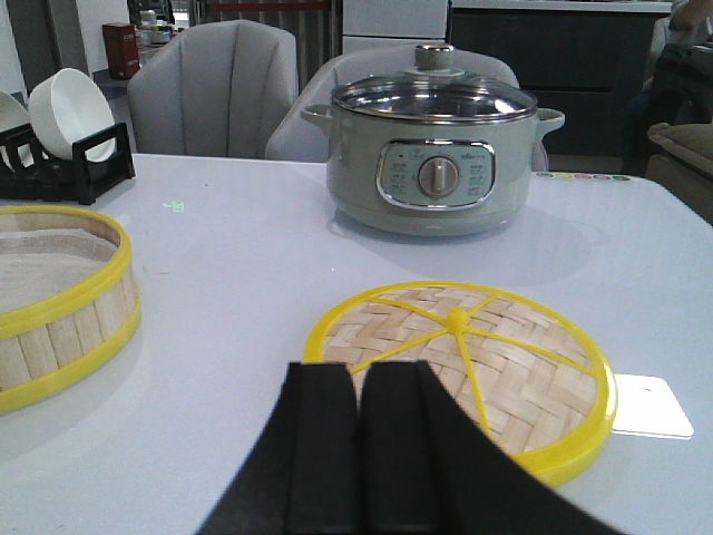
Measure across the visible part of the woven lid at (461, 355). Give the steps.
Physical span: about 21.2 cm
Opposite edges: (347, 301), (610, 425)
Span in pixels = sqrt((610 - 347)^2 + (425 - 301)^2) = 291 px
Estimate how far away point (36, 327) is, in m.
0.358
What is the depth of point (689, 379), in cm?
40.9
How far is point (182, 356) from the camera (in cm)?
42.1
